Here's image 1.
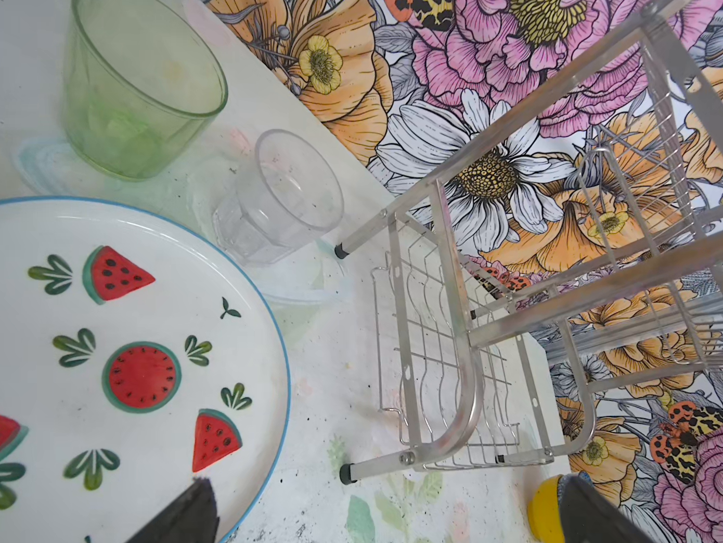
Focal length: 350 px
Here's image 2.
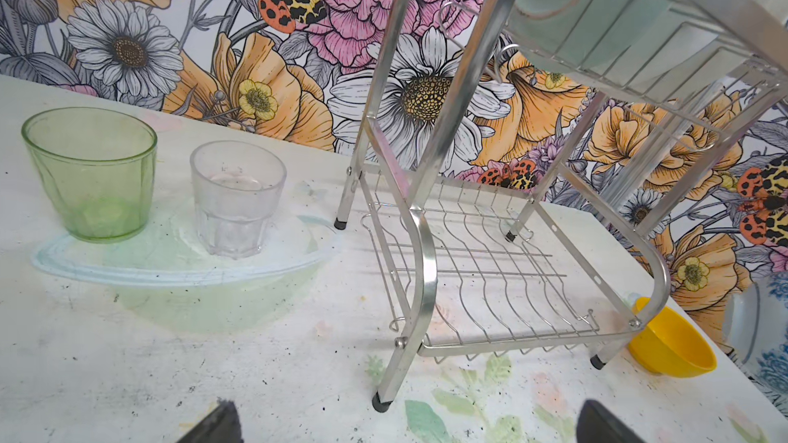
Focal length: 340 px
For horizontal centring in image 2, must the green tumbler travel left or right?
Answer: right
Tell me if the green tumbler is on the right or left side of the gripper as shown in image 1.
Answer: left
